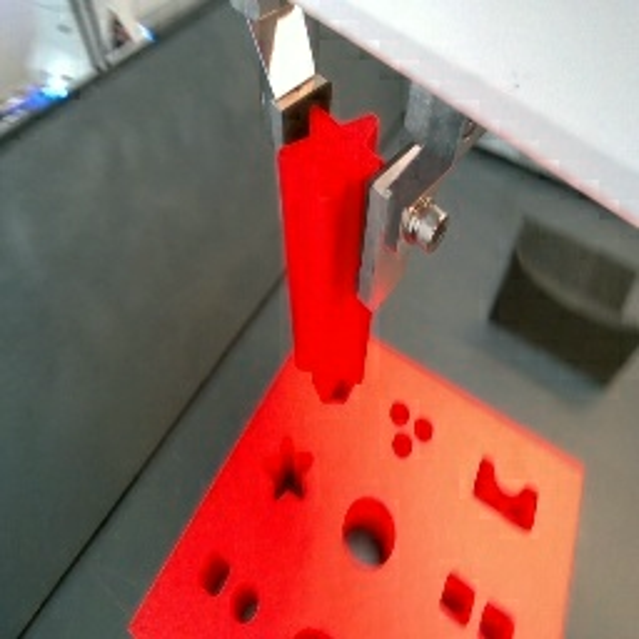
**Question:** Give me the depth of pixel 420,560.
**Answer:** 25.8 cm

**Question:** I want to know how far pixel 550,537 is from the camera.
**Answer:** 26.4 cm

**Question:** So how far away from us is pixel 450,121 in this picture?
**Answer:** 9.2 cm

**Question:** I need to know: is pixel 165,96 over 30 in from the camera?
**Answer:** No

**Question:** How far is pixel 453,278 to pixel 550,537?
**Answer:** 23.6 cm

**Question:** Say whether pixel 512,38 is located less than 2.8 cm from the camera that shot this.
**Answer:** No

